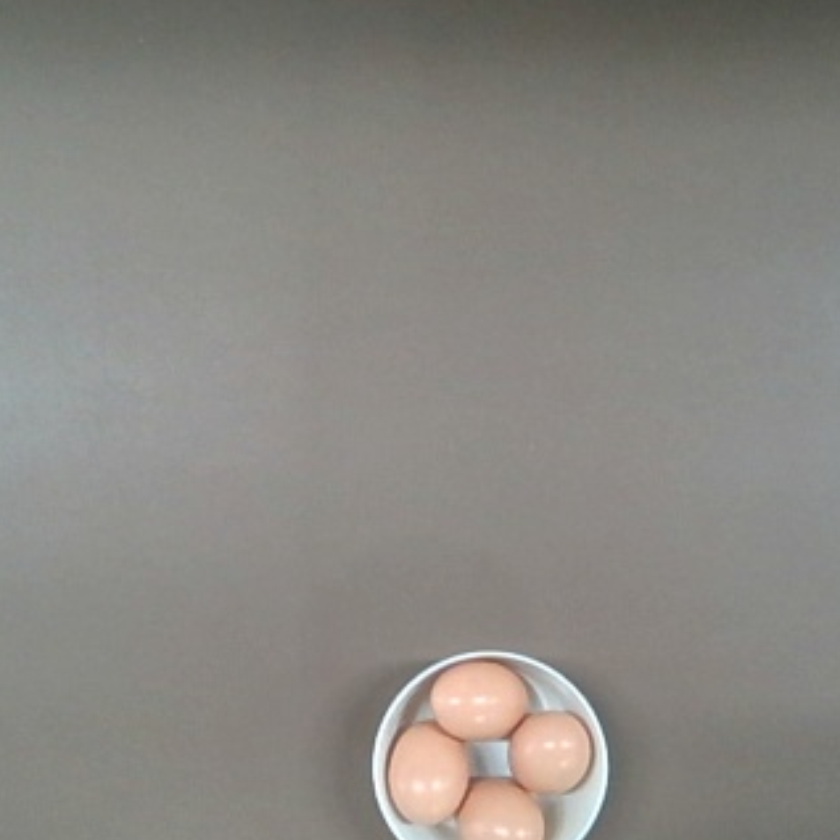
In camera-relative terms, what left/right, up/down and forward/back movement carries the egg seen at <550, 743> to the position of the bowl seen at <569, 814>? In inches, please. 0.4 inches right / 1.5 inches down / 0.4 inches forward
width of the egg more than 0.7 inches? yes
